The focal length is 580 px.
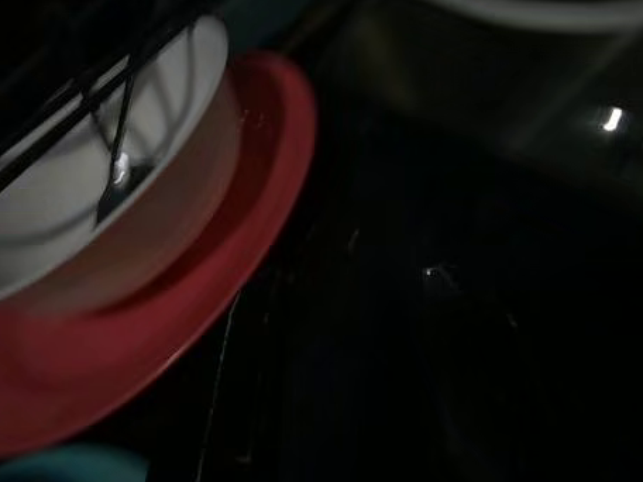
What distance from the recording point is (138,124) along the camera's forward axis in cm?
27.3

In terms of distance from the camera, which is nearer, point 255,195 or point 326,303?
point 326,303

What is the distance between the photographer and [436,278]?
96 mm

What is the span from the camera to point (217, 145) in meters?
0.214

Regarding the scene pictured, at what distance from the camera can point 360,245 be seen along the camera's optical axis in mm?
201

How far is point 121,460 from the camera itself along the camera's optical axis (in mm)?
182

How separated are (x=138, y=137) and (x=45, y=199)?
0.057 meters

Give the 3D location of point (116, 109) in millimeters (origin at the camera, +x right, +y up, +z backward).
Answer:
(-99, 64, -273)

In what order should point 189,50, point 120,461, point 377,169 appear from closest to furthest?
point 120,461 → point 377,169 → point 189,50

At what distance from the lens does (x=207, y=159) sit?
0.210 metres

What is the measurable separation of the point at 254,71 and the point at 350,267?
133mm

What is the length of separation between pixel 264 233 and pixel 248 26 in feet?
0.568

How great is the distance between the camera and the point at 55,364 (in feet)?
0.799

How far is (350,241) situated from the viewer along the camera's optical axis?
8.04 inches

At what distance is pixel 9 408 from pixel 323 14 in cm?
29.1

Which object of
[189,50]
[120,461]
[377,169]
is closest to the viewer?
[120,461]

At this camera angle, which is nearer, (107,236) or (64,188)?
(107,236)

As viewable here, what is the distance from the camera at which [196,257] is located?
23.6cm

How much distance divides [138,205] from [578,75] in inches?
16.98

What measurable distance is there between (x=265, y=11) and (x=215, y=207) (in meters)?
0.160

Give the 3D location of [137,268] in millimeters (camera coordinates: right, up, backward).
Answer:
(-67, -10, -210)

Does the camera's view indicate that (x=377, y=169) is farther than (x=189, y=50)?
No

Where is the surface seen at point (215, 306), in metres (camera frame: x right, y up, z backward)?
(-0.035, -0.022, -0.194)
